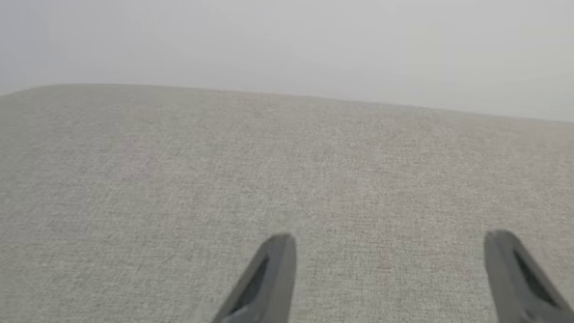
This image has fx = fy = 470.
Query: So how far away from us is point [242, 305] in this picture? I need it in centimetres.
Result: 8.9 centimetres, roughly.
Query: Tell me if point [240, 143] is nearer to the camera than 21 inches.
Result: Yep
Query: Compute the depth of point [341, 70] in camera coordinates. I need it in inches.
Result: Close to 23.7 inches.
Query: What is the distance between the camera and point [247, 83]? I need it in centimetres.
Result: The camera is 62.7 centimetres from point [247, 83].
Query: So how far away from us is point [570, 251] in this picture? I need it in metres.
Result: 0.253 metres.
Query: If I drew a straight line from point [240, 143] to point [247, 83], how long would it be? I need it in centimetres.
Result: Straight line: 26.3 centimetres.
